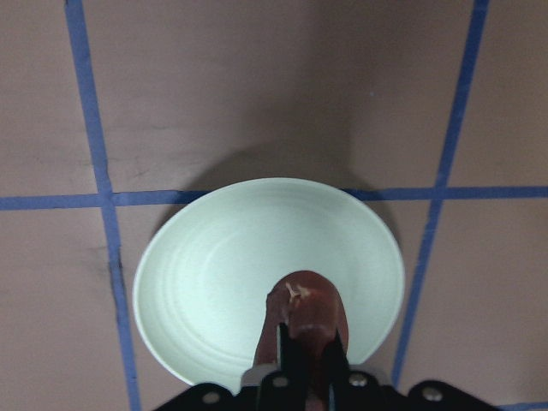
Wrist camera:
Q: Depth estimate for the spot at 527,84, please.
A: 280 millimetres
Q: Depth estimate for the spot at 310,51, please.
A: 259 millimetres
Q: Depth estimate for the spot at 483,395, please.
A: 408 millimetres
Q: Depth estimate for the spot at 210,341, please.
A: 340 millimetres
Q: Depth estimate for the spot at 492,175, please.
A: 306 millimetres
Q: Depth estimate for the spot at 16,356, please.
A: 338 millimetres
